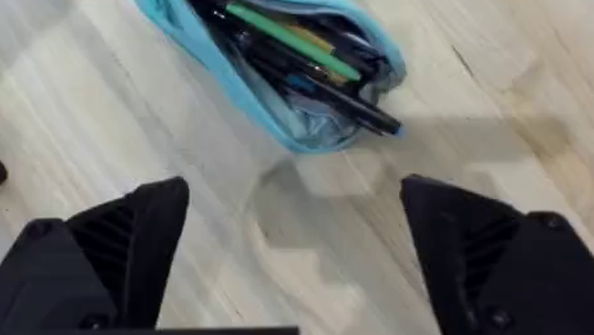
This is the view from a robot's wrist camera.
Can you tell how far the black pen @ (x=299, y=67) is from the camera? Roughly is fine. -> 344 mm
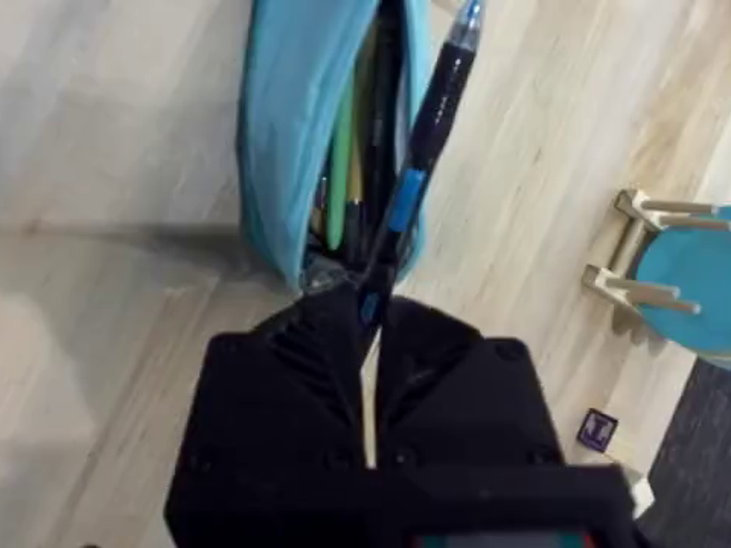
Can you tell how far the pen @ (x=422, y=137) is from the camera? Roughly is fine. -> 188 mm
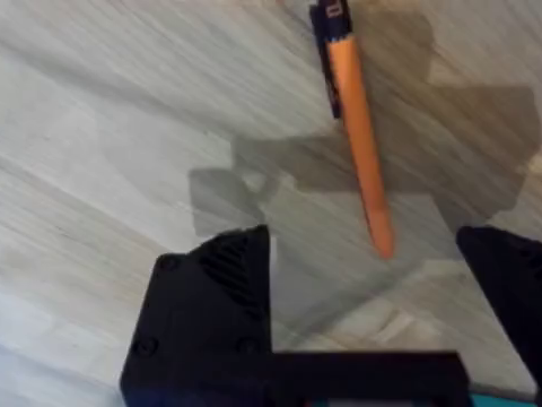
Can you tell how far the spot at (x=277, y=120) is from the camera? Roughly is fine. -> 178 mm
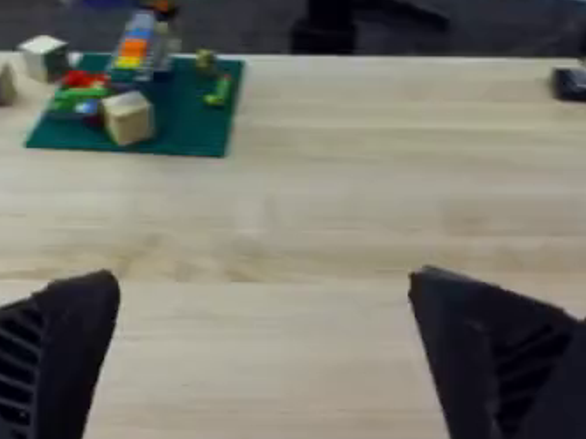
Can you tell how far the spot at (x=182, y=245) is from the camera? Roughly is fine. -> 425 mm
